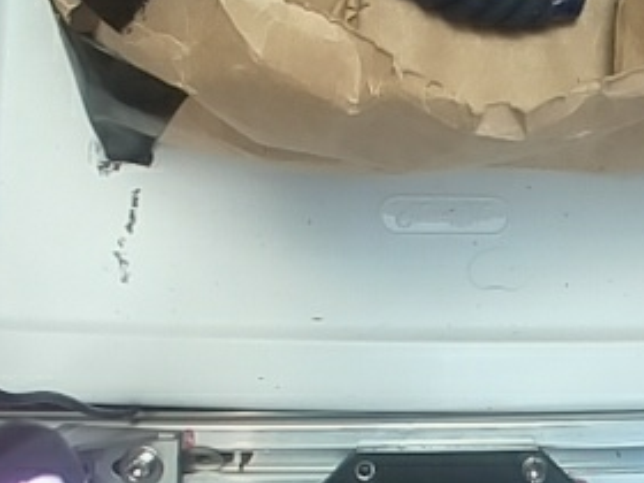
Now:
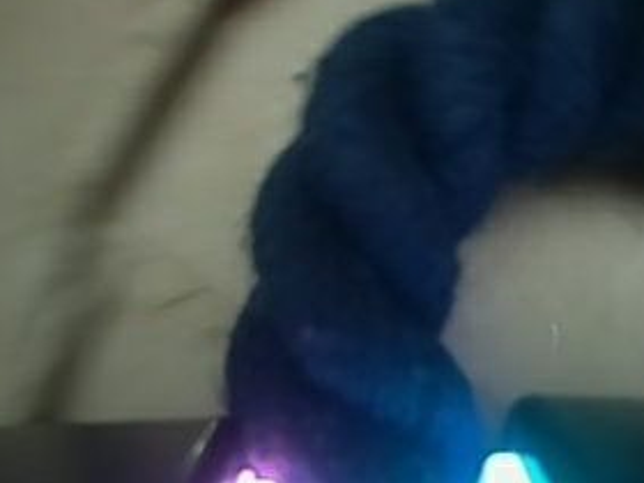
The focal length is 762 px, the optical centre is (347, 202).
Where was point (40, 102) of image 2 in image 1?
out of view
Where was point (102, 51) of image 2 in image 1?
out of view
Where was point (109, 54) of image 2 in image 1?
out of view
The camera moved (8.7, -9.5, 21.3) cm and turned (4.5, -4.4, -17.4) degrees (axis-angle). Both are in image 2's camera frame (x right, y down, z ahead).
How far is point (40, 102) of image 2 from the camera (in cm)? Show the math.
Same point in image 1: out of view, so can't triangulate
Depth: about 9.0 cm
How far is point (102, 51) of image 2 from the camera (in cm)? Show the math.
Same point in image 1: out of view, so can't triangulate
Depth: about 9.0 cm
